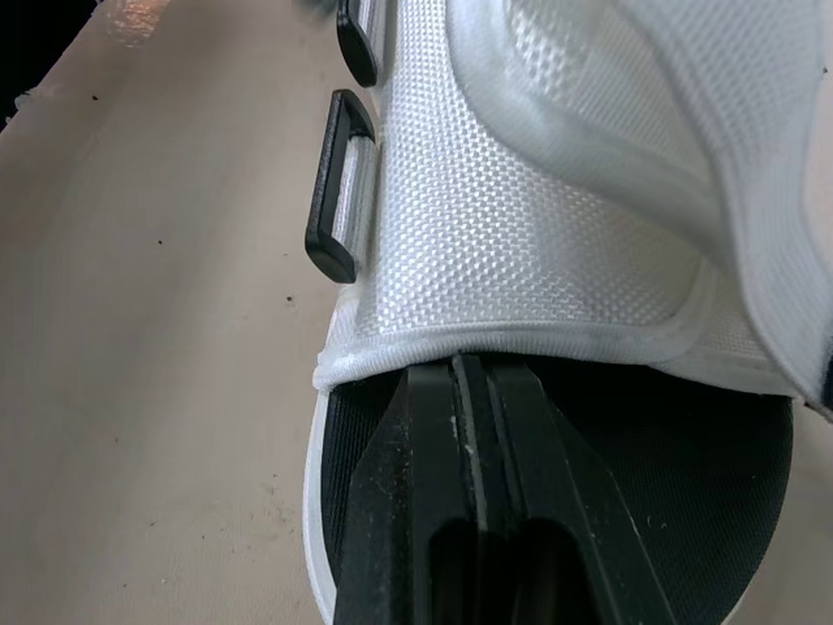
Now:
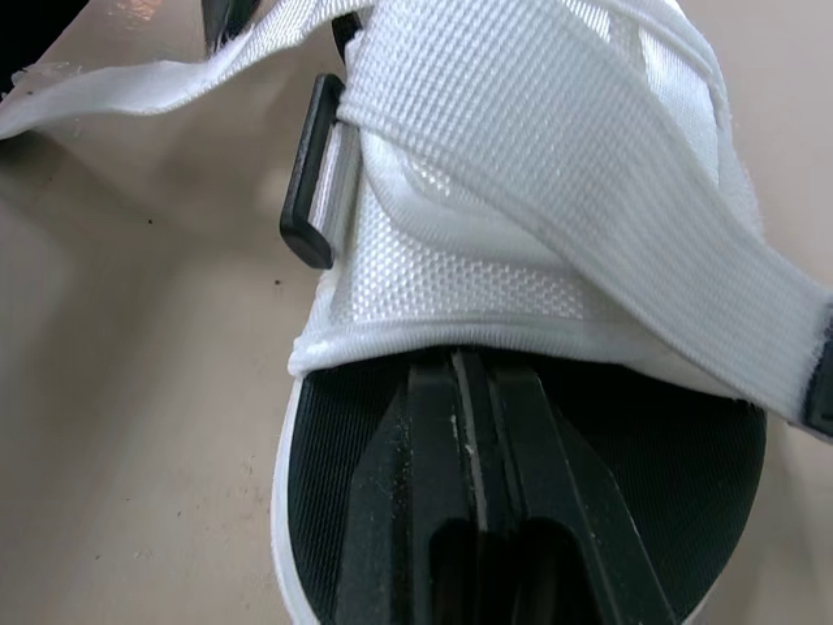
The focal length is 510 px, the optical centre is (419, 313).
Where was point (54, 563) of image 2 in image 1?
[82, 591]
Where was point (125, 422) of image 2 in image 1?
[145, 446]
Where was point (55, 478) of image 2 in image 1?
[78, 505]
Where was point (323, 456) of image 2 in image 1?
[349, 478]
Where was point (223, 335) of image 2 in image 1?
[238, 354]
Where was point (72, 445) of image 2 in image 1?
[93, 471]
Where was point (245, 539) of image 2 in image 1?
[270, 560]
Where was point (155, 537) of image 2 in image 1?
[181, 561]
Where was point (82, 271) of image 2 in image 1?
[94, 294]
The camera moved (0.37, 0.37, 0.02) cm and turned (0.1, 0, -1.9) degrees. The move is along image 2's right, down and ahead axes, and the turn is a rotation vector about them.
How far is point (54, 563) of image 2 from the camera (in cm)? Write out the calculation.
Match in image 1: (82, 591)
Lens distortion: small
Corrected for the turn = (82, 591) rotated by (-0.1, 0, 1.9) degrees = (73, 581)
Shift in x = 73 − 54 = 19 px
Pixels from centre = 73 − 419 = -346 px
Depth = (focal length × move right − pixels from centre × move ahead) / shift = (510 × 0.37 − (-346) × 0.02) / 19 = (188.7 − (-6.92)) / 19 = 195.62 / 19 = 10.3 cm
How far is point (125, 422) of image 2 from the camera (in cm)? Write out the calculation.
Match in image 1: (145, 446)
Lens distortion: small
Corrected for the turn = (145, 446) rotated by (-0.1, 0, 1.9) degrees = (141, 438)
Shift in x = 141 − 125 = 16 px
Pixels from centre = 141 − 419 = -278 px
Depth = (focal length × move right − pixels from centre × move ahead) / shift = (510 × 0.37 − (-278) × 0.02) / 16 = (188.7 − (-5.56)) / 16 = 194.26 / 16 = 12.1 cm
